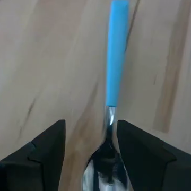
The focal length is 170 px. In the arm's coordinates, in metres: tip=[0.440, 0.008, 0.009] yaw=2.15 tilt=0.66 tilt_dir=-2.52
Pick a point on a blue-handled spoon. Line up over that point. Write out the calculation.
Blue-handled spoon: pixel (118, 58)
Where the gripper would land: (91, 129)
Error right in the picture ≈ 0.022 m
Error up in the picture ≈ 0.052 m
Picture right, in the arm's axes = (cos(yaw), sin(yaw)) = (cos(2.15), sin(2.15)) = (-0.547, 0.837)
Picture up, in the arm's axes = (-sin(yaw), cos(yaw)) = (-0.837, -0.547)
Move = error right × picture right + error up × picture up = 0.022 × (-0.547, 0.837) + 0.052 × (-0.837, -0.547) = (-0.056, -0.010) m
Goal = tip + move = (0.440, 0.008) + (-0.056, -0.010) = (0.384, -0.002) m
Length of the move = √((-0.056)² + (-0.010)²) = 0.057 m
Lined up already (within 0.02 m)? 0.057 ≥ 0.02, so no
